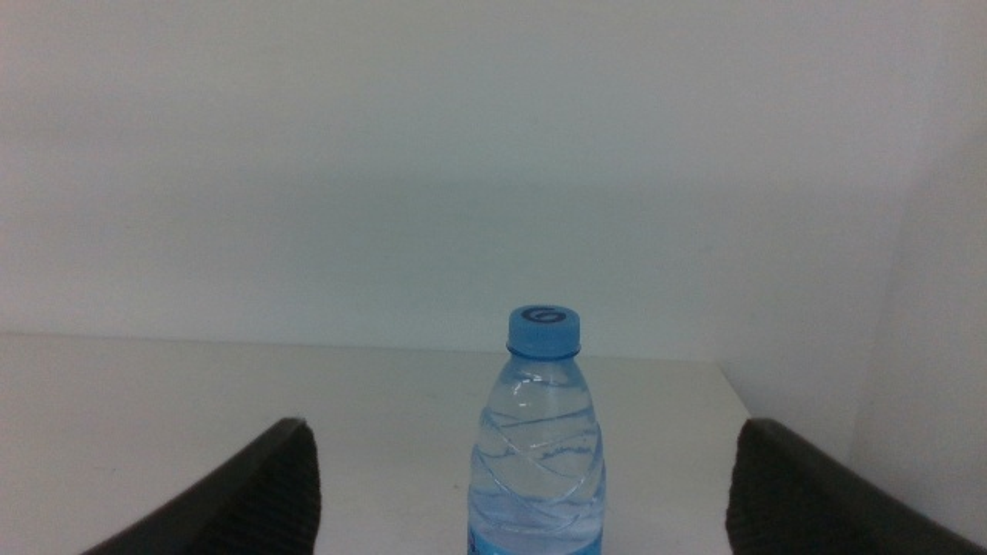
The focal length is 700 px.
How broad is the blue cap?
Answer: Around 3.0 centimeters
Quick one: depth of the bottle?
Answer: Around 29.8 centimeters
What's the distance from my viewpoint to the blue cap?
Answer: Around 29.9 centimeters
